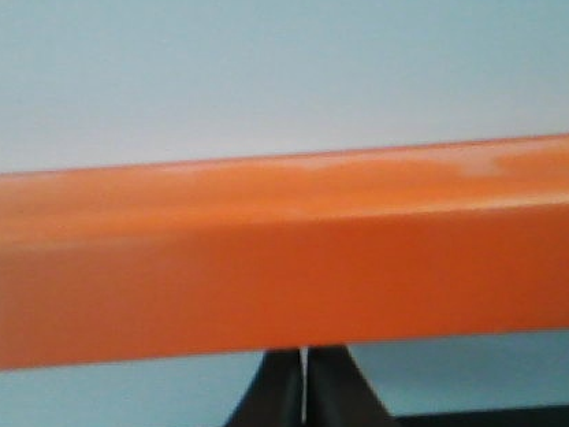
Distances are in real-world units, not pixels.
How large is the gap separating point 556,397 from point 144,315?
12.4cm

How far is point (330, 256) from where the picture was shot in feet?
0.301

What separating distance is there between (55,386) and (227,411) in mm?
42

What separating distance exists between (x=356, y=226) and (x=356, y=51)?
0.030 m

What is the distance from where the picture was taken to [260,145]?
113 mm

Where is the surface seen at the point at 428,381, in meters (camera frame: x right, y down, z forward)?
(0.036, 0.042, 0.167)

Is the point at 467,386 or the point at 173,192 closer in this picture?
the point at 173,192

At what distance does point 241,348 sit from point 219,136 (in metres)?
0.036

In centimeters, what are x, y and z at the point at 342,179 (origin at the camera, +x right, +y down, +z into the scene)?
(0.9, -0.5, 10.4)

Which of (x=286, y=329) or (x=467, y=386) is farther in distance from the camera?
(x=467, y=386)

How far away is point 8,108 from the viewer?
0.108m

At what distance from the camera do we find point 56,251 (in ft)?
0.299

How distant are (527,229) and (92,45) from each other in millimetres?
69

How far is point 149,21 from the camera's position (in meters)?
0.102

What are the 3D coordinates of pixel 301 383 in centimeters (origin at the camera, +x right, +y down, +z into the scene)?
(0.2, 2.5, 10.0)

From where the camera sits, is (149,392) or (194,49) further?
(149,392)

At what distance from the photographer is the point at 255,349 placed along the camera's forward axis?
3.77 inches

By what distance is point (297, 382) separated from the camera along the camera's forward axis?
99 millimetres

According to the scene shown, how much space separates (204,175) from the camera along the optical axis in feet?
0.357

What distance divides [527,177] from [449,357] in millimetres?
78

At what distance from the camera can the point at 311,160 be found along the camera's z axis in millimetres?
112
